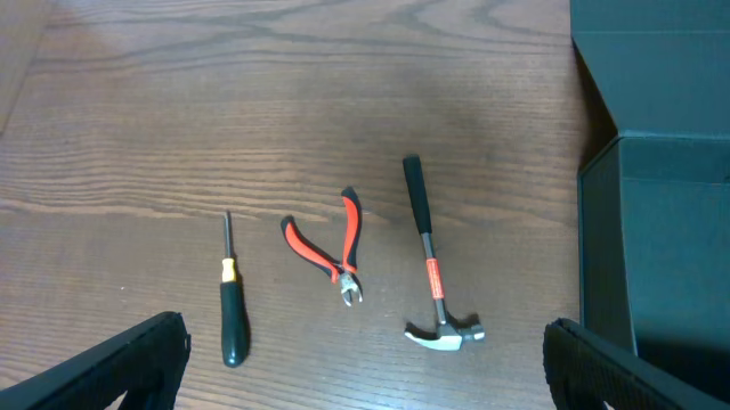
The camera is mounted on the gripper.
Q1. please estimate depth for the point at (305, 87)
Give it in millimeters. Return JSON.
A1. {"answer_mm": 424}

Q2. please estimate depth for the point at (479, 218)
Give it in millimeters. Return JSON.
A2. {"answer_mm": 349}

Q3. please estimate depth for the point at (1, 140)
Give it in millimeters. Return JSON.
A3. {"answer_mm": 473}

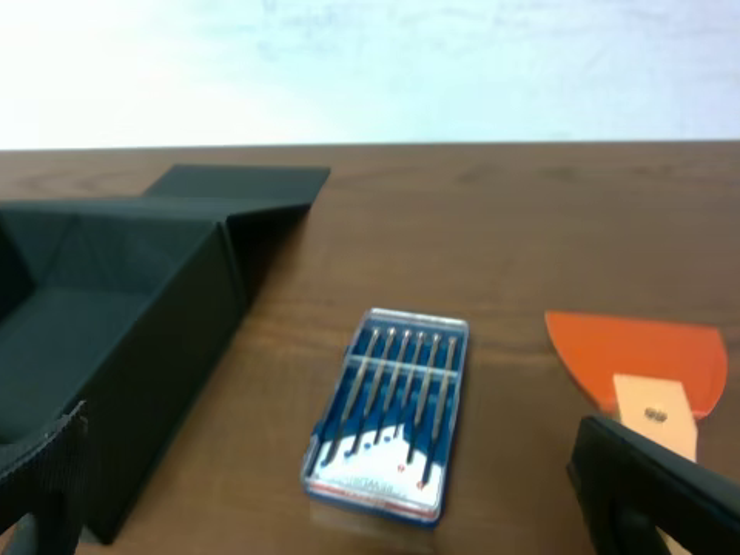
Q4. please estimate depth for the point at (54, 131)
Give it in millimeters. Return JSON.
A4. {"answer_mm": 657}

Q5. please estimate depth for the point at (646, 236)
Give it in millimeters. Return JSON.
A5. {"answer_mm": 424}

Q6. please estimate depth for the point at (580, 289)
Give it in millimeters. Return JSON.
A6. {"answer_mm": 377}

